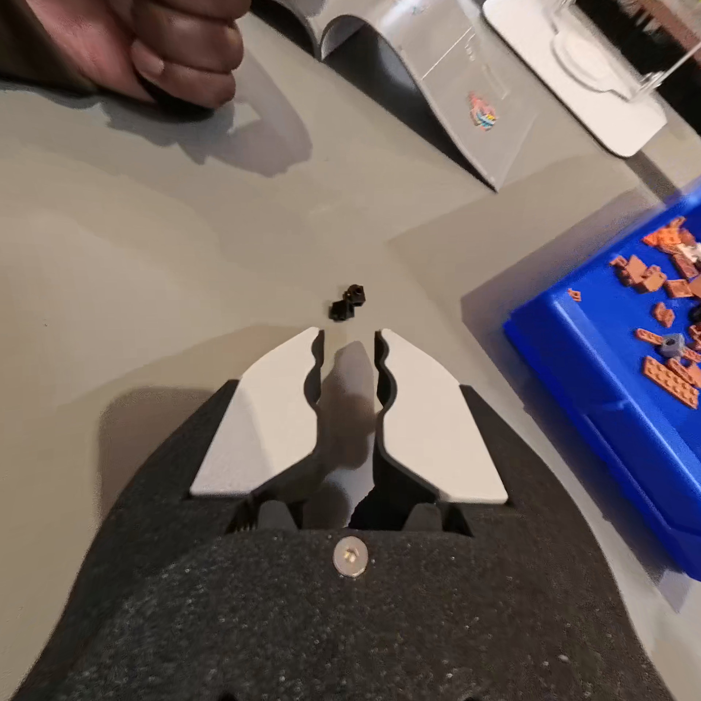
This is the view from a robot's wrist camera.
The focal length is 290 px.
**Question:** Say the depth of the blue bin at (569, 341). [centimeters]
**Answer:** 14.7

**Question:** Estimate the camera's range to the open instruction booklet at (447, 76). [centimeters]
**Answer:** 22.7

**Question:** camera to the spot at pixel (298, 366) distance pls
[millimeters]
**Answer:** 101

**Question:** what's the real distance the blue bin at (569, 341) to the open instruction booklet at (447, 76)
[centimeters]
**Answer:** 22.4

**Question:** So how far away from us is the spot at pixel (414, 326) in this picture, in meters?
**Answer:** 0.179

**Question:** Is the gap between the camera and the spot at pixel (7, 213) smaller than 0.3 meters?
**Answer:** Yep

